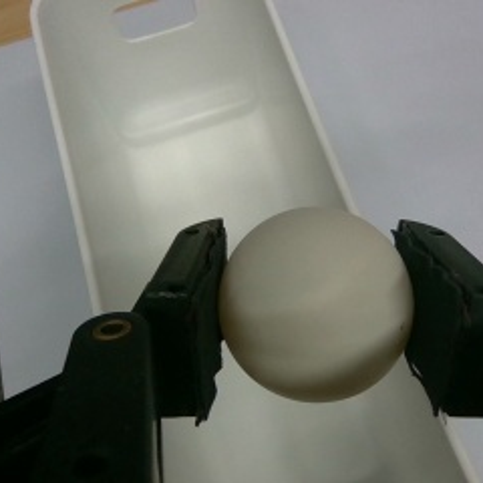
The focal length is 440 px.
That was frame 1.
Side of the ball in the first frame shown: right.
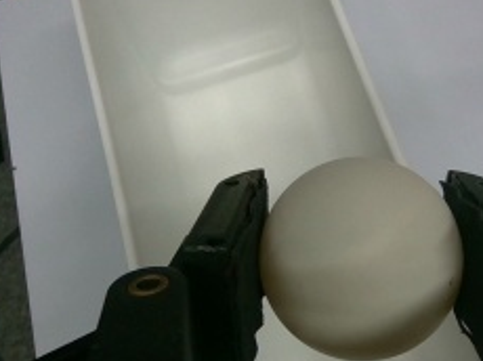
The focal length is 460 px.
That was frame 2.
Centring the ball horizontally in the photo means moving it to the left.
